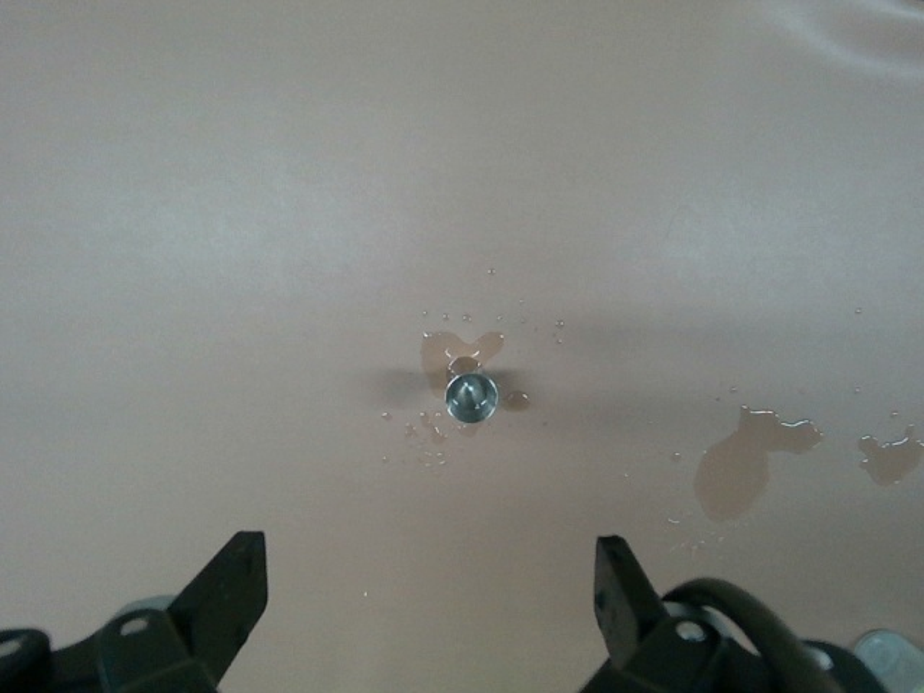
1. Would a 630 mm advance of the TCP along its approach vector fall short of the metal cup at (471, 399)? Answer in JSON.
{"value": false}
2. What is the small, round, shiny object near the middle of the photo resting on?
It is resting on a pale beige surface.
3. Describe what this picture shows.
A pale surface seen from above has a small shiny round metallic object near the middle, puddles and droplets of liquid around it and to the right, and two black gripper fingers at the bottom edge.
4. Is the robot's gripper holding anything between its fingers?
No, nothing is held between the gripper's fingers.
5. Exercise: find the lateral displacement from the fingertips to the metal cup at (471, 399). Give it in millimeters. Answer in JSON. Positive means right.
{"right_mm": 14}
